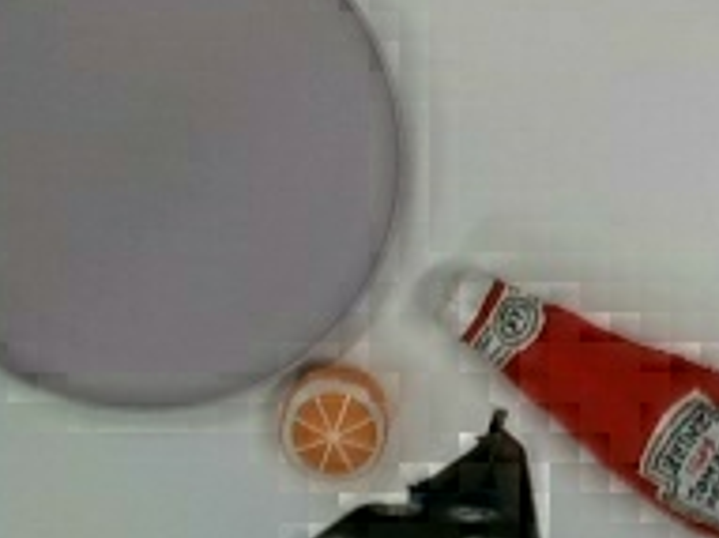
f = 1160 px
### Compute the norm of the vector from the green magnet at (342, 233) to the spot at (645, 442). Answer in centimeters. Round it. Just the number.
Green magnet not visible.

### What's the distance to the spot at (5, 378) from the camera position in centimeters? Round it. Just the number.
57

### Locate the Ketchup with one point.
(645, 419)

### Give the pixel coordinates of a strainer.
Not in this picture.

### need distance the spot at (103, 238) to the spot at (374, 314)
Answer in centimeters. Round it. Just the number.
13

